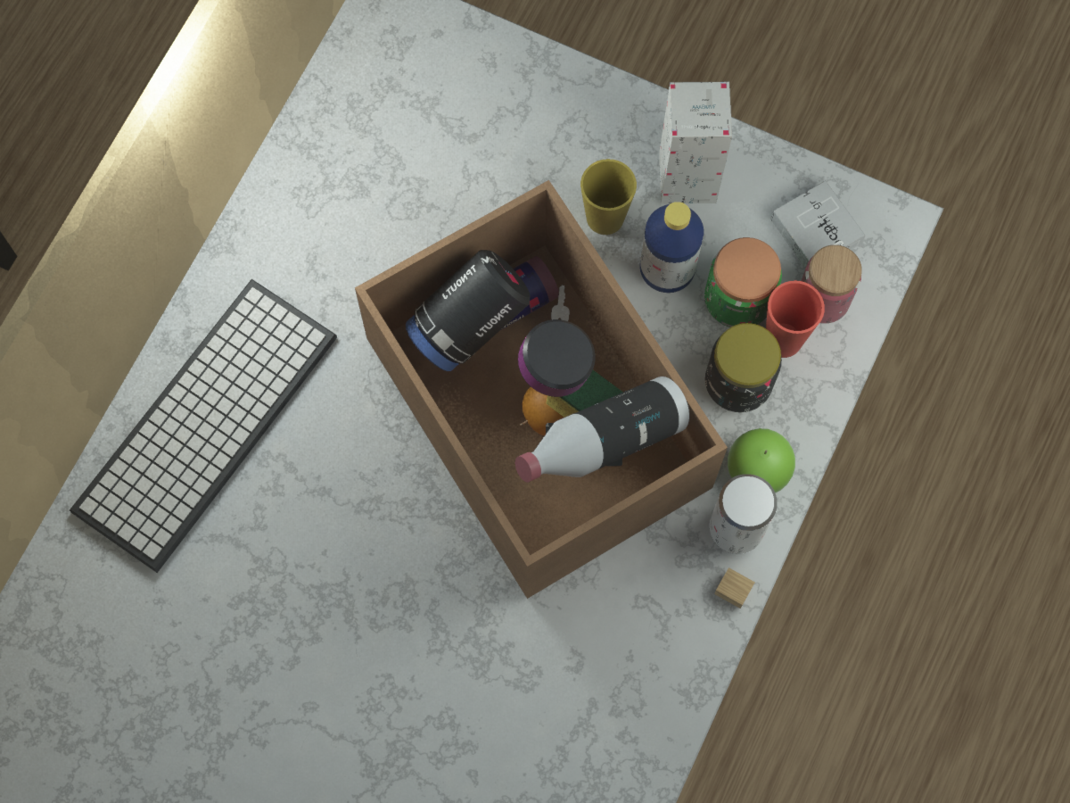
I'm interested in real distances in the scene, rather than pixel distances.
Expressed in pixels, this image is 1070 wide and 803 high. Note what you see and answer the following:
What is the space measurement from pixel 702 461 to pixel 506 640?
12.71 inches

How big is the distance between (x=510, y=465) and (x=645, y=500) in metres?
0.228

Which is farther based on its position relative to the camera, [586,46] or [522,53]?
[586,46]

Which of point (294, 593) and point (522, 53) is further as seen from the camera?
point (522, 53)

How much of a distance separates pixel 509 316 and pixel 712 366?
0.811 ft

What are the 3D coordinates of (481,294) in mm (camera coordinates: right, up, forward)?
(-61, 122, 2132)

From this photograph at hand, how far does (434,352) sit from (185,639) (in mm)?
443

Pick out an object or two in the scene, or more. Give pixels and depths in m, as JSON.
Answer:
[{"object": "keyboard", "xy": [203, 425], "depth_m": 2.227}, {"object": "jar", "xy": [743, 368], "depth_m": 2.163}]

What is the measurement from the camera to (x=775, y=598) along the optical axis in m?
3.091

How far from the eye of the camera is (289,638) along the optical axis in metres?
2.165

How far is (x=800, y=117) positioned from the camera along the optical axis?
336.4 centimetres

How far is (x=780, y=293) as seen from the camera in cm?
219.8

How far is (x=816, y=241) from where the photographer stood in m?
2.293

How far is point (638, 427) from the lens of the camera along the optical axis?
6.707ft

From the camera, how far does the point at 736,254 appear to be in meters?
2.208

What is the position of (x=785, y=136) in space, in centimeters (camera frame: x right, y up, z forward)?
(45.2, 47.9, 335.3)

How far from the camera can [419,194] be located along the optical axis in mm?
2340

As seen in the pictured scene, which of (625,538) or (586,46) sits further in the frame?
(586,46)
